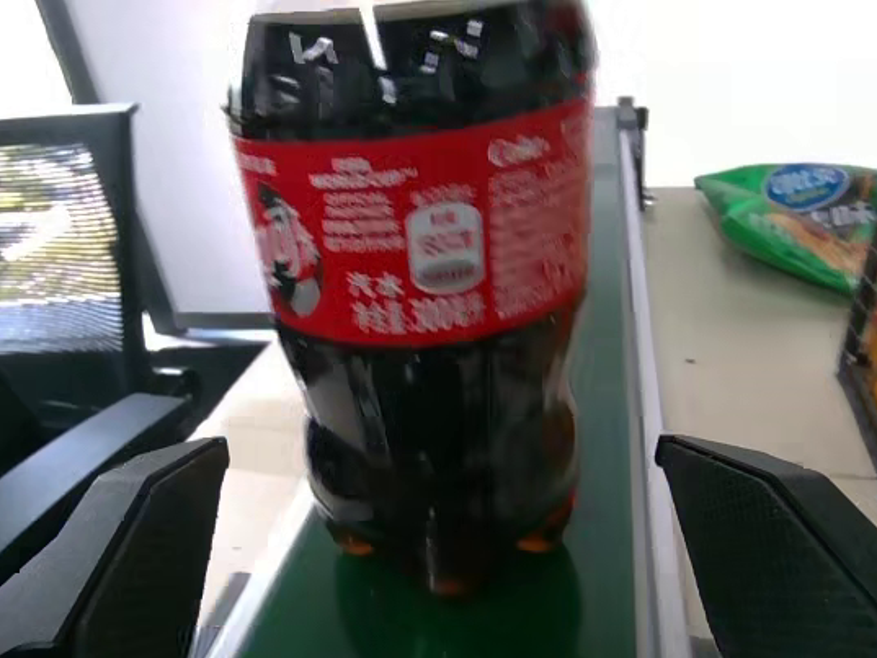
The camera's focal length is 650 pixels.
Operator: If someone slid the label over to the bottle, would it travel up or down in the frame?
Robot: up
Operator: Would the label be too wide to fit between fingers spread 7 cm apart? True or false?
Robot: false
